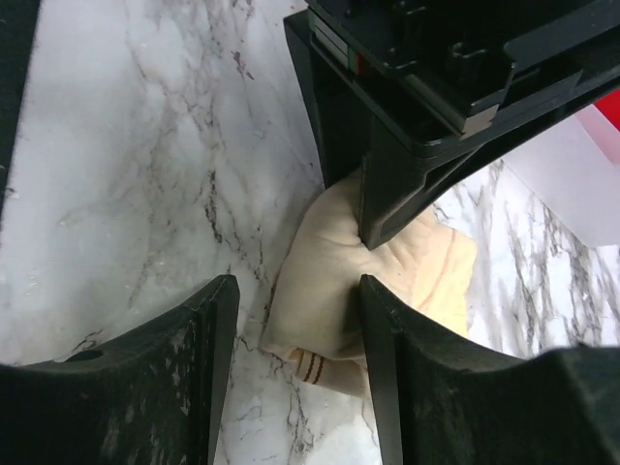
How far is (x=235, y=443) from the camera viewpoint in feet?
0.482

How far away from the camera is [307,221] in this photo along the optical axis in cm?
16.5

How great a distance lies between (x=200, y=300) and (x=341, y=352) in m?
0.061

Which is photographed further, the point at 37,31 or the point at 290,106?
the point at 290,106

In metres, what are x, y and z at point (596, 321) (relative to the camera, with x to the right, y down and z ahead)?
(0.251, 0.076, 0.332)

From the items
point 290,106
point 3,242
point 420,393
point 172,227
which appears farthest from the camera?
point 290,106

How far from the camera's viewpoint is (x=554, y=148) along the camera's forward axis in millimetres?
259

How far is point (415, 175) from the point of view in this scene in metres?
0.098

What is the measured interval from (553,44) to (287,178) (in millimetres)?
118

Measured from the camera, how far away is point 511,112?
91 mm

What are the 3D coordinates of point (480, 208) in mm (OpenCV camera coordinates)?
(116, -18, 262)

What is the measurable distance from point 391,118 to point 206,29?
0.393 ft

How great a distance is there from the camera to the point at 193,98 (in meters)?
0.160

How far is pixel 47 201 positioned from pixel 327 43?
0.105 metres

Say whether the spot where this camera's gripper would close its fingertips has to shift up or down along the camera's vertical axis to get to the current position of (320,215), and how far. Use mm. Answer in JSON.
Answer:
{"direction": "up", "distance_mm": 28}

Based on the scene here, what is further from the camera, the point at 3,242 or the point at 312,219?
the point at 312,219

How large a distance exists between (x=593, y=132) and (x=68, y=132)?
34.4cm

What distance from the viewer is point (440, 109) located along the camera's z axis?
0.084 meters

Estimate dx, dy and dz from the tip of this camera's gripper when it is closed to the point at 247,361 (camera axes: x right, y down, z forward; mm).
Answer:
(-21, 32, 5)

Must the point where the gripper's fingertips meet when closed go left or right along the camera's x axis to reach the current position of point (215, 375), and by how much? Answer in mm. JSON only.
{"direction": "left", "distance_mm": 23}

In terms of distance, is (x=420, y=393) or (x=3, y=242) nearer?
(x=420, y=393)

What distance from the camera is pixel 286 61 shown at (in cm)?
19.0

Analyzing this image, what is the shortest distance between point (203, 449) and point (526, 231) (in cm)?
27.8

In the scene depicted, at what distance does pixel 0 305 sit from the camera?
0.115m

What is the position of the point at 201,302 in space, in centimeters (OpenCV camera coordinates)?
(-3.2, 2.0, 11.0)

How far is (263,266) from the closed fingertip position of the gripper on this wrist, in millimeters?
23

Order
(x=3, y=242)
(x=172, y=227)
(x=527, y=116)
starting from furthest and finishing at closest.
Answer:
(x=172, y=227), (x=3, y=242), (x=527, y=116)
